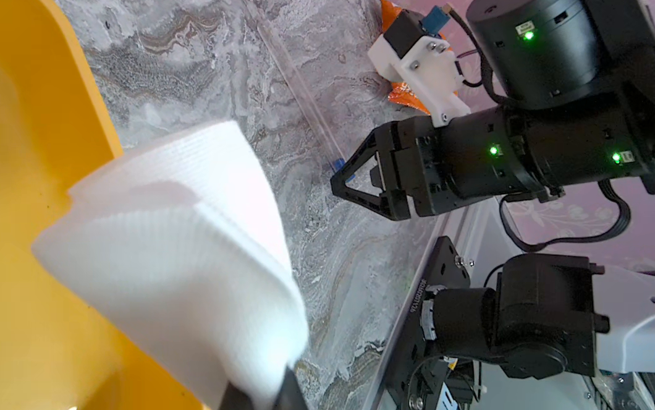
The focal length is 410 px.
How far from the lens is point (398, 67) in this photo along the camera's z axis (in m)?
0.33

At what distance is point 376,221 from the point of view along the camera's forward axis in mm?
442

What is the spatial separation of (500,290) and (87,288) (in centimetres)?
39.6

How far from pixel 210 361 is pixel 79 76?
14.0cm

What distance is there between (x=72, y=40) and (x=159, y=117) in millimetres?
103

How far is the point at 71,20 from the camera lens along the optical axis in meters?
0.23

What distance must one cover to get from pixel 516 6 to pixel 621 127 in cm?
8.2

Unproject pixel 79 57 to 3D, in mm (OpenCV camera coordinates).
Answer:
(-111, -61, 165)

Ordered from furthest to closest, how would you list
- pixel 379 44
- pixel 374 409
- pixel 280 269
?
pixel 374 409 → pixel 379 44 → pixel 280 269

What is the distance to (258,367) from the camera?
0.281 ft

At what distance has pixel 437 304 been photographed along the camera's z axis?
18.03 inches

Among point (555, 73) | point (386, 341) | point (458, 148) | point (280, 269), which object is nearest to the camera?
point (280, 269)

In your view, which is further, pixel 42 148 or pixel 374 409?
pixel 374 409

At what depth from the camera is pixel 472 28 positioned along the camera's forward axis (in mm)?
225

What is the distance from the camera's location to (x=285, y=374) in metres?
0.09

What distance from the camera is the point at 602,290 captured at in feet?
1.24

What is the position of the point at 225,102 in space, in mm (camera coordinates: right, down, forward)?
(-81, -76, 313)

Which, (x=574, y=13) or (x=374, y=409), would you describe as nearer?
(x=574, y=13)

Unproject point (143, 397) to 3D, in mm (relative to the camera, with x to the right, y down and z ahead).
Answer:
(-96, 92, 213)

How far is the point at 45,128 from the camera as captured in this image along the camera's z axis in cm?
19.3

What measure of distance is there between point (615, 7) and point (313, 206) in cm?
23.8

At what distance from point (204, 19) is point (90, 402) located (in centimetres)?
25.5

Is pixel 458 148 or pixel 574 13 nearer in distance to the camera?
pixel 574 13
